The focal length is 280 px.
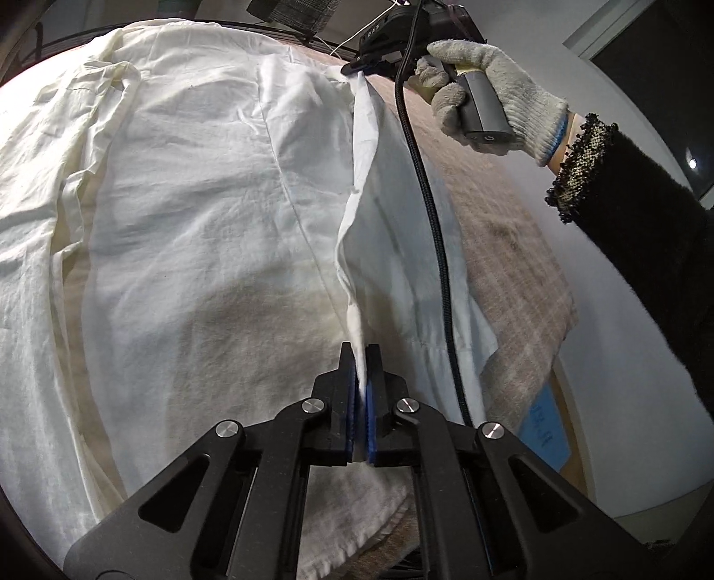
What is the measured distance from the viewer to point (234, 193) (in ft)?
0.43

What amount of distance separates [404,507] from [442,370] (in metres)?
0.08

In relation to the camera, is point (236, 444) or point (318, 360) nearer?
point (236, 444)

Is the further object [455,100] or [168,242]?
[455,100]

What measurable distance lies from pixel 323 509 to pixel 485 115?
0.814 ft

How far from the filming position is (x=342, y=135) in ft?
0.65

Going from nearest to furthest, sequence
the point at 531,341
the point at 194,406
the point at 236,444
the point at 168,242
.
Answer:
the point at 236,444
the point at 194,406
the point at 168,242
the point at 531,341

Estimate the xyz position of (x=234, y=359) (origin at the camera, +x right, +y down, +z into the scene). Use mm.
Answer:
(-50, 30, 101)

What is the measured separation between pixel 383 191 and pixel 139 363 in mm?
155

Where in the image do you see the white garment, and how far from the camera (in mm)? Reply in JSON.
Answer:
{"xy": [201, 232], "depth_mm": 115}

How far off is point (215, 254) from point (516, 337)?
0.876ft

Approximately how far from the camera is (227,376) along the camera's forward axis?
96 millimetres

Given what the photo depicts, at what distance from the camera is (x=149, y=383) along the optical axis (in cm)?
7.7

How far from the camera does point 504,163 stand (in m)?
0.94

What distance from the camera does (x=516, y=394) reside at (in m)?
0.19

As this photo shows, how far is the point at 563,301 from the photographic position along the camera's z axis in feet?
1.33

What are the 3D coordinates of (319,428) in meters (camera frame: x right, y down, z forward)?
(-0.011, 0.043, 0.074)

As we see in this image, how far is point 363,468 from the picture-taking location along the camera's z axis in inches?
4.21
